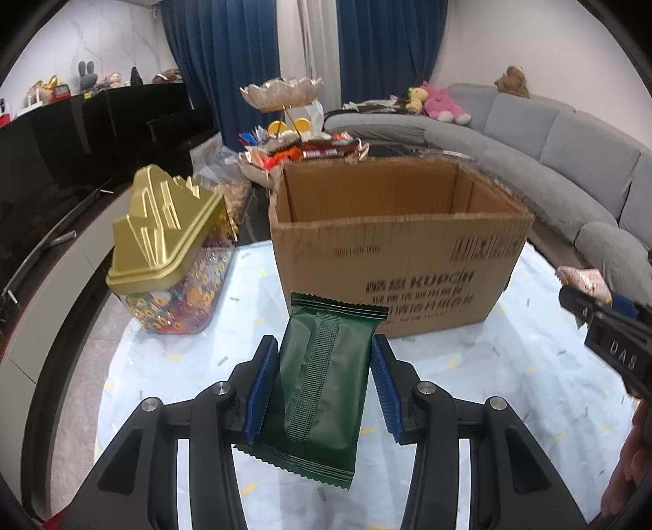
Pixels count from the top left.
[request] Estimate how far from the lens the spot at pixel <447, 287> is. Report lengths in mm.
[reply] About 208 mm.
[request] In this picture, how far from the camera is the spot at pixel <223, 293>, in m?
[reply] About 0.33 m.
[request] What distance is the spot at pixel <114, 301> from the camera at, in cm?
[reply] About 93 cm.
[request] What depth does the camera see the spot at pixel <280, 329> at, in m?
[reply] About 0.28 m.
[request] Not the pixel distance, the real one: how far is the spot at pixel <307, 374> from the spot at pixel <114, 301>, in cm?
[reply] About 133 cm.
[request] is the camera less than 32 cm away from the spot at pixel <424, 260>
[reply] Yes.
